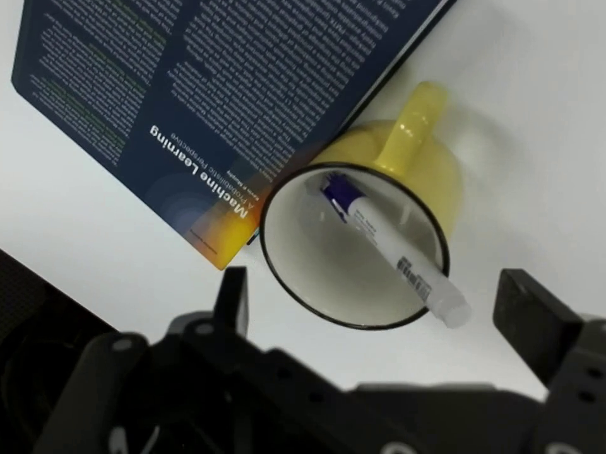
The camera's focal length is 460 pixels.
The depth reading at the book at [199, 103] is 0.277 m.
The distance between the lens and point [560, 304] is 0.132 m.
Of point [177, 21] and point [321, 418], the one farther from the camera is point [177, 21].
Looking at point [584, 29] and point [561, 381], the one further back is point [584, 29].
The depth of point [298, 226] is 0.267 m.
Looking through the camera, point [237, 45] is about 0.248 m away.
